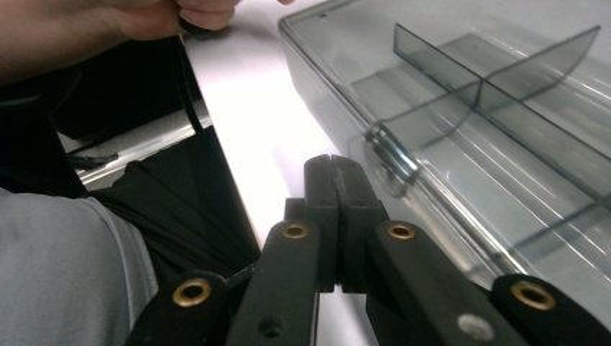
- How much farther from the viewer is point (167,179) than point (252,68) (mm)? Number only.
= 56
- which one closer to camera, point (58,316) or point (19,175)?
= point (58,316)
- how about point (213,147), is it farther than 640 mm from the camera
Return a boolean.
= false
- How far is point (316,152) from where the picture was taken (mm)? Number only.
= 152
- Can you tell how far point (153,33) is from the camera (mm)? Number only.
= 238
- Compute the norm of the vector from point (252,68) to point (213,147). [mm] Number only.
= 96
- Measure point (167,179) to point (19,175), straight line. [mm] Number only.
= 150
